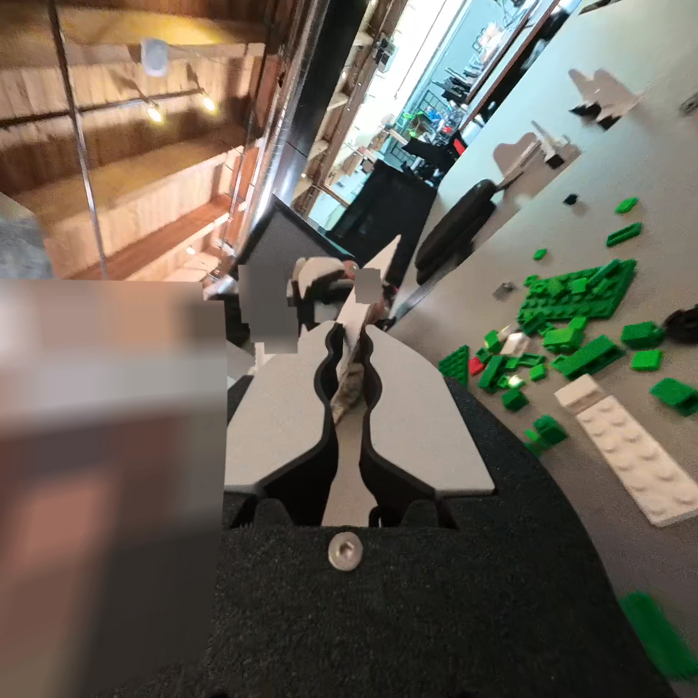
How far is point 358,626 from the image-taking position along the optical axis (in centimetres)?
4.1

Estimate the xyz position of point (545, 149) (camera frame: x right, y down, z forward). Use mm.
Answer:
(287, -290, 427)

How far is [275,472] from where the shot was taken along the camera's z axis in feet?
0.215

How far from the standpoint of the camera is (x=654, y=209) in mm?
168

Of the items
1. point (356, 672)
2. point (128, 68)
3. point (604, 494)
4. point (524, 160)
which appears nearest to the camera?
point (356, 672)

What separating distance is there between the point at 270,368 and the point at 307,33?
5.302 meters

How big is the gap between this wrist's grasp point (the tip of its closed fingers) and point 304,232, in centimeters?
65.9

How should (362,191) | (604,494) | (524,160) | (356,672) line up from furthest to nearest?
(362,191) → (524,160) → (604,494) → (356,672)

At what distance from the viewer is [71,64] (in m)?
1.966

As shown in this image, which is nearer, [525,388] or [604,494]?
[604,494]

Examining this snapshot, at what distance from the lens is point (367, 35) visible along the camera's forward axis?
15.689ft

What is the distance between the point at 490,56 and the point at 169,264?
515.9cm

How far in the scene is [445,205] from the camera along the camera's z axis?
997mm

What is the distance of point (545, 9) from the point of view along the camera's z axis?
1.560 meters

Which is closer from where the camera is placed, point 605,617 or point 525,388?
point 605,617

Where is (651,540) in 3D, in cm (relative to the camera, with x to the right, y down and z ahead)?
(9.4, 6.0, 9.1)

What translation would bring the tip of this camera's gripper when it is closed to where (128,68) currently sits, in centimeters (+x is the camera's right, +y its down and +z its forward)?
(-195.5, -247.7, 245.7)

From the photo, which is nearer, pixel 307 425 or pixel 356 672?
pixel 356 672

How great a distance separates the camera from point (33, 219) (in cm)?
183.1

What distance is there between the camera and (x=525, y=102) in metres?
0.851

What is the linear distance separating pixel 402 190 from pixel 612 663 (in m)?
1.477

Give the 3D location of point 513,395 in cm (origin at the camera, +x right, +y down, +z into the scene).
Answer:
(9.2, 2.6, 16.3)

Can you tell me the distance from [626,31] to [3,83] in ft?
11.024

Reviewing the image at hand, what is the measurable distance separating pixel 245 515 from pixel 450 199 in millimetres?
1124

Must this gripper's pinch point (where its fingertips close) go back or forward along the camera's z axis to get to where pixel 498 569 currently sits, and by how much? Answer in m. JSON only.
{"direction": "back", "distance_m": 0.096}

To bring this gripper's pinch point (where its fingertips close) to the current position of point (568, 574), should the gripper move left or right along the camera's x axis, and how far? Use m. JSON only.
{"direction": "right", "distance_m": 0.037}

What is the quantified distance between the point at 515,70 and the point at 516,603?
276.2 cm
